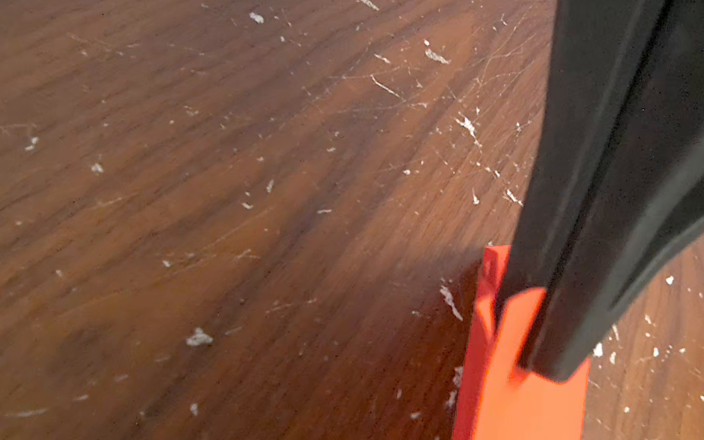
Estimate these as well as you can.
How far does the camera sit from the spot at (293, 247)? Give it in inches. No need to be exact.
6 in
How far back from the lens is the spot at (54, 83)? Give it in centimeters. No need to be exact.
16 cm
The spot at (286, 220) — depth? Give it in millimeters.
168 mm
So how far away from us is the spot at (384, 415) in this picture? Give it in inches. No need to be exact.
6 in
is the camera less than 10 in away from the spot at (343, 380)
yes
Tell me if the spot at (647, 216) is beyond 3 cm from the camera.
yes
